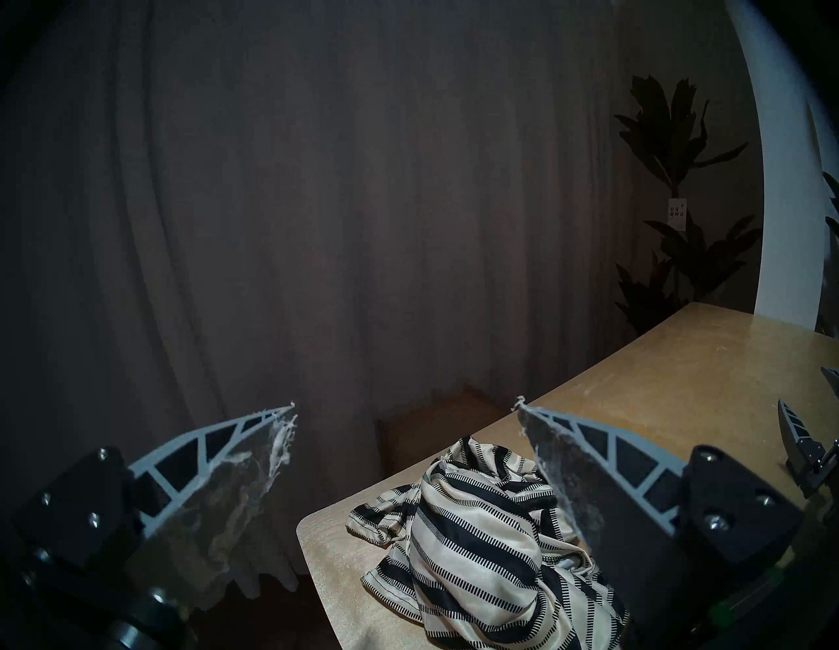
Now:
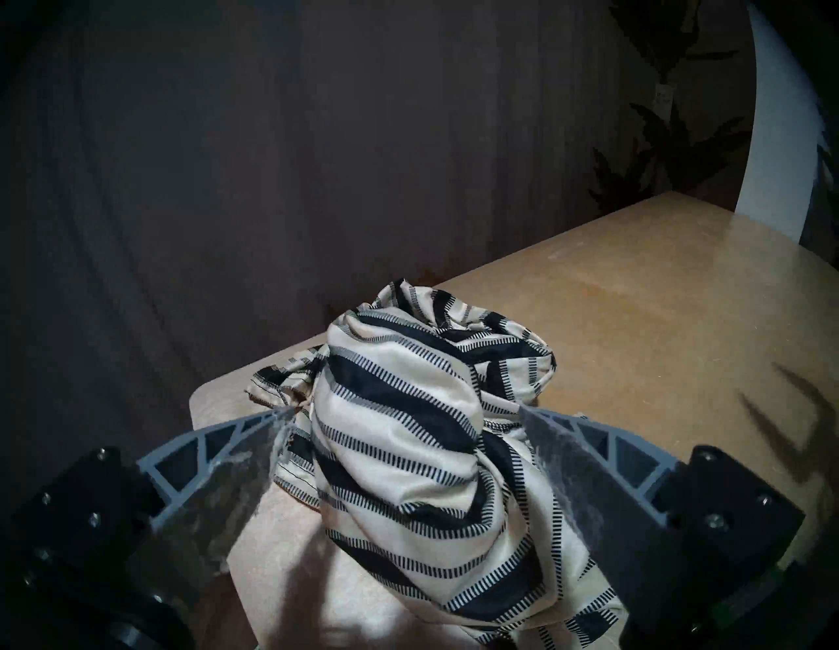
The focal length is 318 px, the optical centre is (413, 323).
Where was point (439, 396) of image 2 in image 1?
[512, 546]
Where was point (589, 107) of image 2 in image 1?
[607, 229]
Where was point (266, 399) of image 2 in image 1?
[363, 534]
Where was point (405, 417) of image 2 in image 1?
[489, 562]
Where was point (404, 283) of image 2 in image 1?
[471, 441]
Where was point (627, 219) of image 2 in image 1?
[652, 343]
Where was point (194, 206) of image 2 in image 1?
[273, 340]
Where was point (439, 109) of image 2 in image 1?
[475, 251]
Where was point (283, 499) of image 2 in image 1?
[388, 615]
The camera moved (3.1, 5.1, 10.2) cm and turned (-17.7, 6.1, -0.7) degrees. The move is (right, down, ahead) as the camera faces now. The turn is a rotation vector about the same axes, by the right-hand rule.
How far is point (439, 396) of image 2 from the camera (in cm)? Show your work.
Same point in image 1: (512, 546)
Lens distortion: too large to triangulate
Estimated depth ≈ 14.3 cm
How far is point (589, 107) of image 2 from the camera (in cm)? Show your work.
Same point in image 1: (607, 229)
Lens distortion: too large to triangulate
Estimated depth ≈ 111.4 cm
